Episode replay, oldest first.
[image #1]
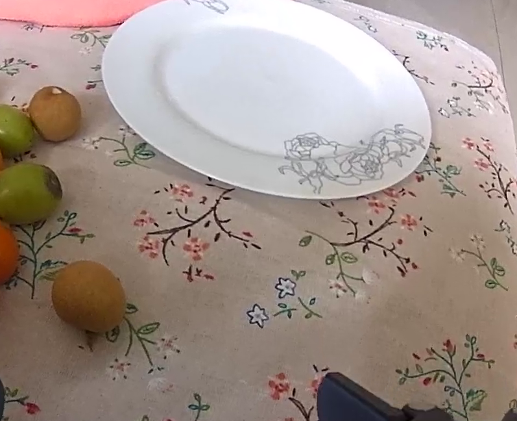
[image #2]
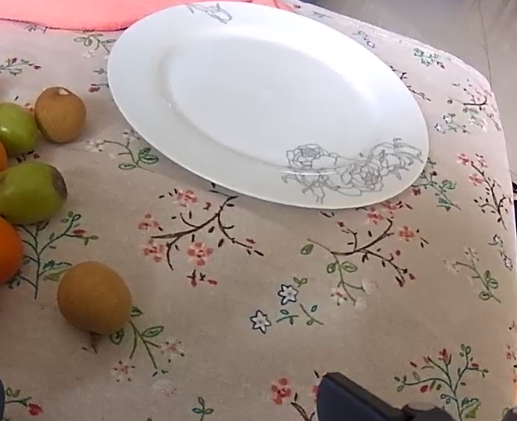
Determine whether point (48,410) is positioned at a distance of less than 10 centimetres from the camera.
no
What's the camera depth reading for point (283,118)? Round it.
roughly 30 centimetres
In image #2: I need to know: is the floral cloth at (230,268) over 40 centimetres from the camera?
no
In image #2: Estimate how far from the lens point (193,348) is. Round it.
roughly 19 centimetres
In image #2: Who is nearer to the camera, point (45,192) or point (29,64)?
point (45,192)
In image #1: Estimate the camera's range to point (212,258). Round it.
roughly 22 centimetres
